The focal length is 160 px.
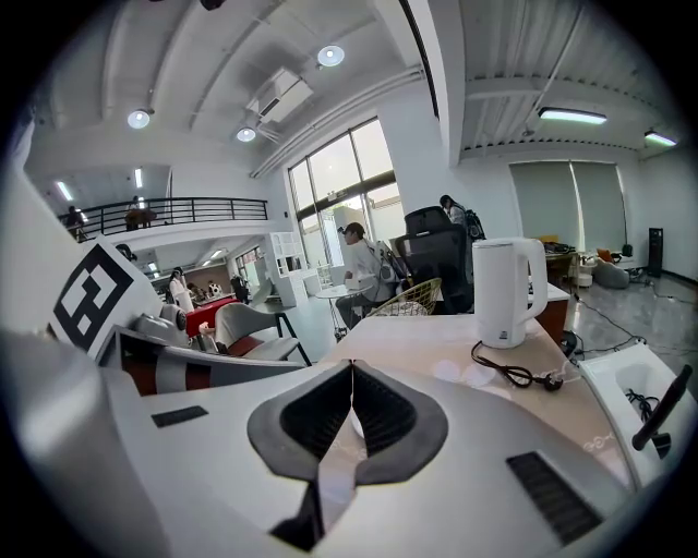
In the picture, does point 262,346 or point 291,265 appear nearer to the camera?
point 262,346

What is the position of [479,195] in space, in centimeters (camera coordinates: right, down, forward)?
(258.6, -172.8, 263.4)

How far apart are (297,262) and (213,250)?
12.907 feet

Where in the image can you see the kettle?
(508, 289)

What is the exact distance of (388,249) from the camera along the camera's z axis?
5.133 feet

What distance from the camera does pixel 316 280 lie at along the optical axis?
180.65 inches

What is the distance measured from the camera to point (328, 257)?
522.5cm

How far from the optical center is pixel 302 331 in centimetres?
237.6

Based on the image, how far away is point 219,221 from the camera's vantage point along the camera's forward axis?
13.050 feet

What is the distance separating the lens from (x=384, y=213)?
4129mm

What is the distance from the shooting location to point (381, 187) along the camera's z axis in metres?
3.975

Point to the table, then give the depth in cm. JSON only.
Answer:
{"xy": [426, 338], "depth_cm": 45.6}

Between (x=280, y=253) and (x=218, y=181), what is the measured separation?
3.616 meters

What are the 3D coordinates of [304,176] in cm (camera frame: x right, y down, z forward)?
(-160.3, -352.4, 488.1)

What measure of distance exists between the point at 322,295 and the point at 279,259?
3138 mm

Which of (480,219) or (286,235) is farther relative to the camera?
(286,235)

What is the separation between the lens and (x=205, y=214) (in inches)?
149.55

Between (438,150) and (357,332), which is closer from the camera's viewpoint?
(357,332)

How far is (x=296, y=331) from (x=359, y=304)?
1352 mm
